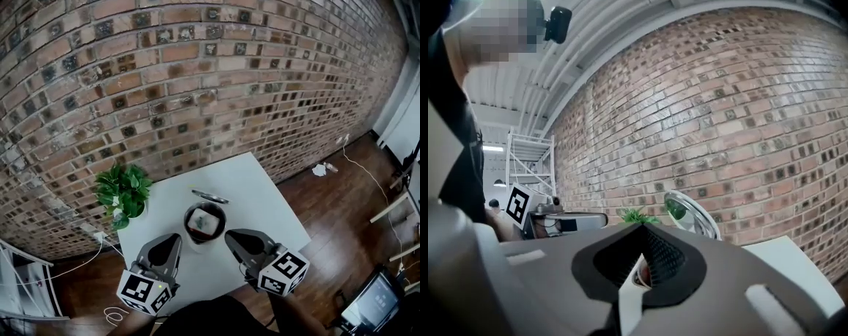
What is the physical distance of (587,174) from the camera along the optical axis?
901mm

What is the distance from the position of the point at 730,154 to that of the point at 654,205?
0.436 metres

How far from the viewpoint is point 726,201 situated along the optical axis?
37.8cm

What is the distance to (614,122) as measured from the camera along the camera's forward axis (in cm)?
73.8

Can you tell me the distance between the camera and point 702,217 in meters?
0.135

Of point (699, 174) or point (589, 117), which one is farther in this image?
point (589, 117)

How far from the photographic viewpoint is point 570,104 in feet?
4.028

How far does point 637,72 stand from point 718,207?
95.7cm

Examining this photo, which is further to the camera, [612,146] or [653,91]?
[612,146]

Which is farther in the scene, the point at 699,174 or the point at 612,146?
the point at 612,146

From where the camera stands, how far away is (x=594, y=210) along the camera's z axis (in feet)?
2.749

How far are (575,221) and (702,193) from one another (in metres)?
0.477

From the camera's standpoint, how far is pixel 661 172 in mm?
547

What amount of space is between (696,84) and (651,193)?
616mm

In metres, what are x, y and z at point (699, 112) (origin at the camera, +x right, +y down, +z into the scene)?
(0.286, -0.264, 0.446)

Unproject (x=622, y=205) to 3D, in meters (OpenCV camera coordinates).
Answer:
(-0.098, 0.239, 0.677)

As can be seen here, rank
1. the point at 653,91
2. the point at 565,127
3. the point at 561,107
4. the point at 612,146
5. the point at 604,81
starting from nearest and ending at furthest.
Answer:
the point at 653,91
the point at 612,146
the point at 604,81
the point at 565,127
the point at 561,107

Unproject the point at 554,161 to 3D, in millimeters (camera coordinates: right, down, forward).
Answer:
(-1230, -94, 1422)

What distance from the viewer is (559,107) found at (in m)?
1.531

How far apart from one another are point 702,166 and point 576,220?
0.484 meters

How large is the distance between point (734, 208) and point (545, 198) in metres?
0.624

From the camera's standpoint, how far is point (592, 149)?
870 mm

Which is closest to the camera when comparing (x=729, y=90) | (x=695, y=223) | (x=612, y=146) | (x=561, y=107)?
(x=695, y=223)
